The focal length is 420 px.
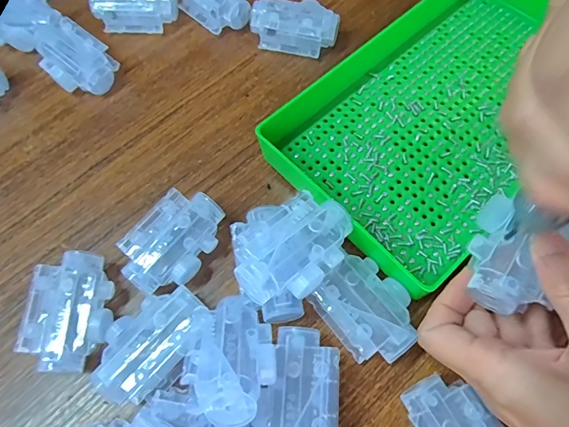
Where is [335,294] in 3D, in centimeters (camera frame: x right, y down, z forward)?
(2.9, 4.7, 23.9)

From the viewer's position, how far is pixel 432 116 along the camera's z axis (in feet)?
0.980

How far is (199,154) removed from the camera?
31.3 cm

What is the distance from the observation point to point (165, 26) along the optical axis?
0.367m

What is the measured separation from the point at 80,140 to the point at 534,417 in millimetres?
331

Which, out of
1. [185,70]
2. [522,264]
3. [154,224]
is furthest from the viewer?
[185,70]

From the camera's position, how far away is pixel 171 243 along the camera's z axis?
256 millimetres

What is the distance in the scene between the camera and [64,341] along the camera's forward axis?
0.238 metres

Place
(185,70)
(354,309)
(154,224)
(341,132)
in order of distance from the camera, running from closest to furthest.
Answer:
(354,309) < (154,224) < (341,132) < (185,70)

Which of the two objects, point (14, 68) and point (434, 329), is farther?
point (14, 68)

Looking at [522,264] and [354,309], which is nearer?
[522,264]

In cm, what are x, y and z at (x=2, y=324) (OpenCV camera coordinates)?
(-18.0, 7.1, 26.6)

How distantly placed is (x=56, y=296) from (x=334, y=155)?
0.647 ft

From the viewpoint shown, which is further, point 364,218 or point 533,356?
point 364,218

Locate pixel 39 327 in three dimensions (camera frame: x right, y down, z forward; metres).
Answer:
(-0.139, 0.065, 0.238)

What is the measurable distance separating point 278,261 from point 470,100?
19.4 centimetres

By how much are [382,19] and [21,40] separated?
30.6 cm

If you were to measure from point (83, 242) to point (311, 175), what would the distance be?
0.531ft

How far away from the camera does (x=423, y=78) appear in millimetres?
313

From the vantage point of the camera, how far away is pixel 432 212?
27.1 centimetres

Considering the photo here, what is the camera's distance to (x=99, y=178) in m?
0.307

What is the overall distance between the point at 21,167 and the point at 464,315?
320 millimetres

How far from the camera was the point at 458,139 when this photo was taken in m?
0.290
